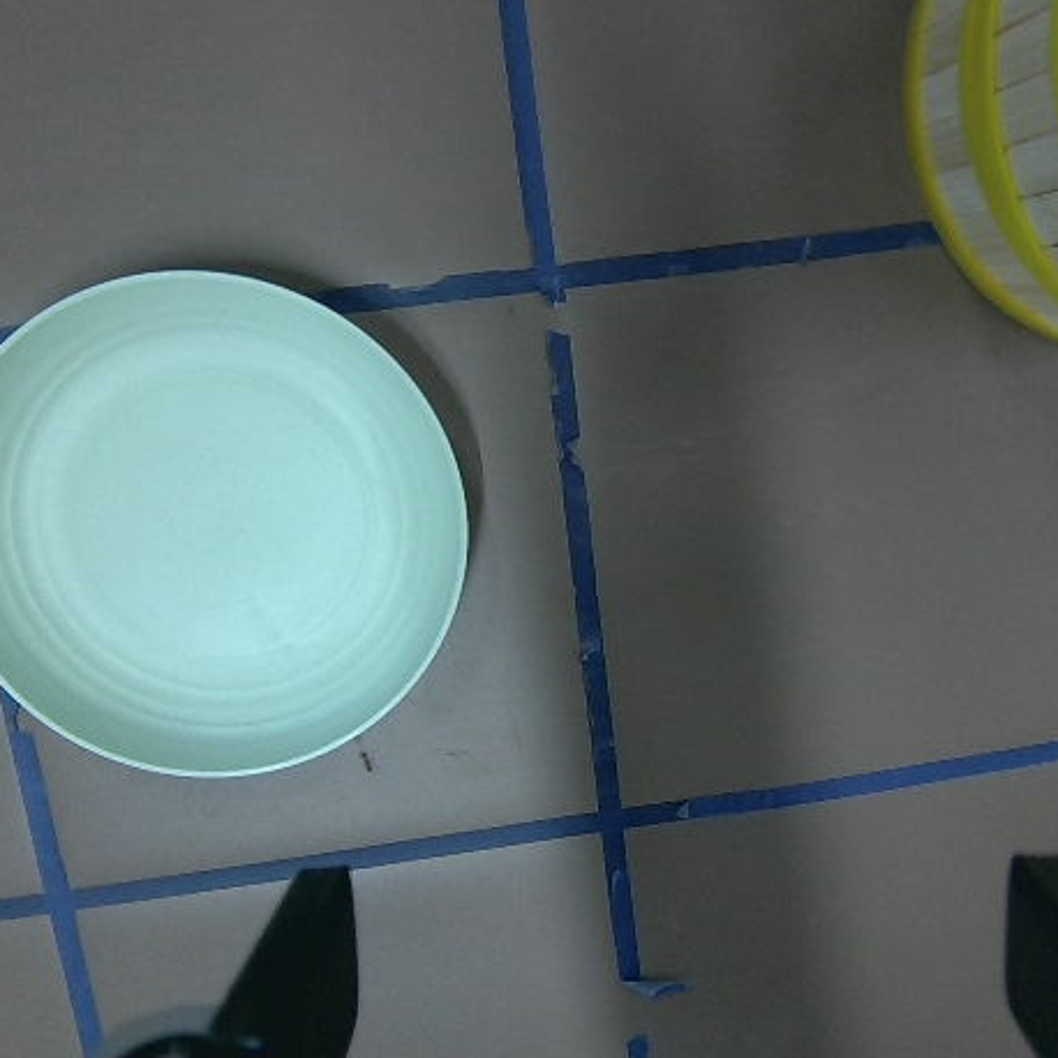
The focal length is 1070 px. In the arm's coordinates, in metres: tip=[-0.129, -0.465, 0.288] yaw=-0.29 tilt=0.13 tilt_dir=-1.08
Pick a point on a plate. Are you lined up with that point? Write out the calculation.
Plate: pixel (202, 504)
Spot straight below the gripper: (557, 506)
Offset right in the image ~ -0.146 m
Offset up in the image ~ 0.006 m
Image right, in the arm's axes = (cos(yaw), sin(yaw)) = (cos(-0.29), sin(-0.29)) = (0.958, -0.286)
Image up, in the arm's axes = (-sin(yaw), cos(yaw)) = (0.286, 0.958)
Move = offset right * image right + offset up * image up = -0.146 * (0.958, -0.286) + 0.006 * (0.286, 0.958) = (-0.138, 0.048) m
Target = tip + move = (-0.129, -0.465) + (-0.138, 0.048) = (-0.267, -0.417) m
Length of the move = sqrt((-0.138)**2 + 0.048**2) = 0.146 m
Lined up (within 0.02 m)? 0.146 >= 0.02, so no
